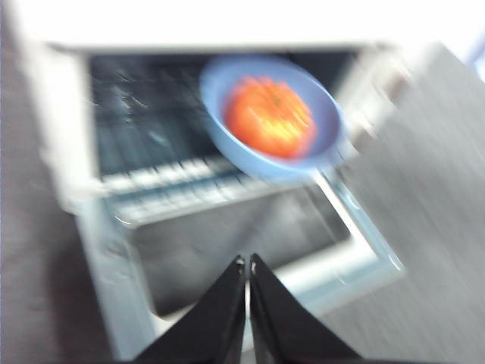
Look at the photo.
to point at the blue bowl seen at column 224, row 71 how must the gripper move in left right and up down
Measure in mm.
24 to the left, 55 up

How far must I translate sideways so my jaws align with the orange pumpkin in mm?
19 to the right

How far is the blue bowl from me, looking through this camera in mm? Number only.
347

